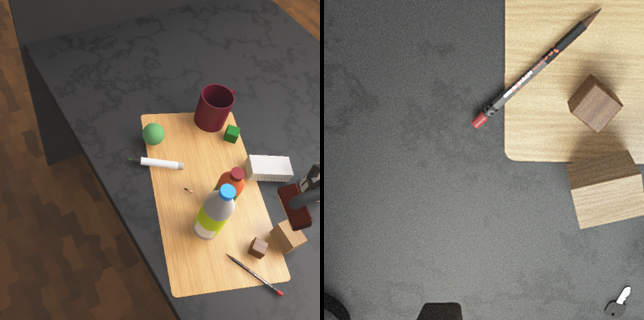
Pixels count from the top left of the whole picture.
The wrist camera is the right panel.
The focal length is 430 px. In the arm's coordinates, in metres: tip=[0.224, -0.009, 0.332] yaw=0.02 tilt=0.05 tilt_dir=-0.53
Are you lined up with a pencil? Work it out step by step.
Pencil: at (534, 70)
Going straight down, the gripper lands at: (543, 75)
Offset right in the picture ≈ -0.008 m
Offset up in the picture ≈ 0.006 m
Picture right, in the arm's axes = (cos(yaw), sin(yaw)) = (cos(0.02), sin(0.02)) = (1.000, 0.020)
Picture up, in the arm's axes = (-sin(yaw), cos(yaw)) = (-0.020, 1.000)
Move = offset right * picture right + offset up * picture up = -0.008 * (1.000, 0.020) + 0.006 * (-0.020, 1.000) = (-0.008, 0.006) m
Goal = tip + move = (0.224, -0.009) + (-0.008, 0.006) = (0.216, -0.003) m
Distance to move = sqrt((-0.008)^2 + 0.006^2) = 0.010 m
Lined up (within 0.02 m)? 0.010 < 0.02, so yes
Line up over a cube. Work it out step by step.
Cube: at (594, 104)
Going straight down, the gripper lands at: (543, 75)
Offset right in the picture ≈ 0.039 m
Offset up in the picture ≈ -0.016 m
Picture right, in the arm's axes = (cos(yaw), sin(yaw)) = (cos(0.02), sin(0.02)) = (1.000, 0.020)
Picture up, in the arm's axes = (-sin(yaw), cos(yaw)) = (-0.020, 1.000)
Move = offset right * picture right + offset up * picture up = 0.039 * (1.000, 0.020) + (-0.016) * (-0.020, 1.000) = (0.039, -0.015) m
Goal = tip + move = (0.224, -0.009) + (0.039, -0.015) = (0.263, -0.024) m
Distance to move = sqrt(0.039^2 + (-0.015)^2) = 0.042 m
Lined up before moving (within 0.02 m)? 0.042 >= 0.02, so no
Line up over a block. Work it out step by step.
Block: at (606, 188)
Going straight down, the gripper lands at: (543, 75)
Offset right in the picture ≈ 0.048 m
Offset up in the picture ≈ -0.083 m
Picture right, in the arm's axes = (cos(yaw), sin(yaw)) = (cos(0.02), sin(0.02)) = (1.000, 0.020)
Picture up, in the arm's axes = (-sin(yaw), cos(yaw)) = (-0.020, 1.000)
Move = offset right * picture right + offset up * picture up = 0.048 * (1.000, 0.020) + (-0.083) * (-0.020, 1.000) = (0.050, -0.082) m
Goal = tip + move = (0.224, -0.009) + (0.050, -0.082) = (0.274, -0.091) m
Distance to move = sqrt(0.050^2 + (-0.082)^2) = 0.096 m
Lined up before moving (within 0.02 m)? 0.096 >= 0.02, so no
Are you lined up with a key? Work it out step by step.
Key: at (617, 305)
Going straight down, the gripper lands at: (543, 75)
Offset right in the picture ≈ 0.079 m
Offset up in the picture ≈ -0.260 m
Picture right, in the arm's axes = (cos(yaw), sin(yaw)) = (cos(0.02), sin(0.02)) = (1.000, 0.020)
Picture up, in the arm's axes = (-sin(yaw), cos(yaw)) = (-0.020, 1.000)
Move = offset right * picture right + offset up * picture up = 0.079 * (1.000, 0.020) + (-0.260) * (-0.020, 1.000) = (0.084, -0.258) m
Goal = tip + move = (0.224, -0.009) + (0.084, -0.258) = (0.308, -0.267) m
Distance to move = sqrt(0.084^2 + (-0.258)^2) = 0.271 m
Lined up (within 0.02 m)? 0.271 >= 0.02, so no
